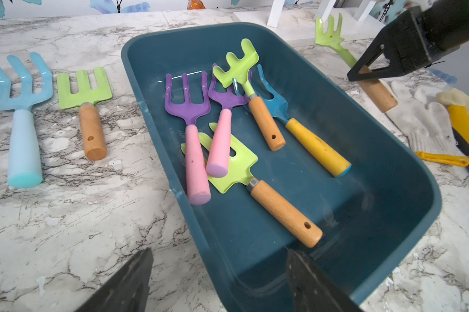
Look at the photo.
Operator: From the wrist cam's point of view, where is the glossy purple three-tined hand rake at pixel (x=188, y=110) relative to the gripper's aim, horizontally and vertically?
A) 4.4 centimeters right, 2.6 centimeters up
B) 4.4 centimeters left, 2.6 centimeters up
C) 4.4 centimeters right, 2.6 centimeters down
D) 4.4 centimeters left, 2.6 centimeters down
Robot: B)
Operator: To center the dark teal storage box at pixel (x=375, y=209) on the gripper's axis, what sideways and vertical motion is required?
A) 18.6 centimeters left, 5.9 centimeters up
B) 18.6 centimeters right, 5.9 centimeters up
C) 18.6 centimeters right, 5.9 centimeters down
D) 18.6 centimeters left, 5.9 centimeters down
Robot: C)
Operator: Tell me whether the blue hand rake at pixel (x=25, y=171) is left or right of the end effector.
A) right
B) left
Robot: B)
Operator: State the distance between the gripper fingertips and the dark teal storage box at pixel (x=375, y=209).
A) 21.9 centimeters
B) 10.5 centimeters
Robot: A)
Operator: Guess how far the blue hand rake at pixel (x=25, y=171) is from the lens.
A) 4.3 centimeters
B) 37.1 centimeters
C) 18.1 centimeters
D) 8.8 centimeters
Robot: C)
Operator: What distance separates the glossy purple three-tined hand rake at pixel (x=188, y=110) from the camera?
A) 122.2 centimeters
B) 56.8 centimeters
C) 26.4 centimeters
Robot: C)
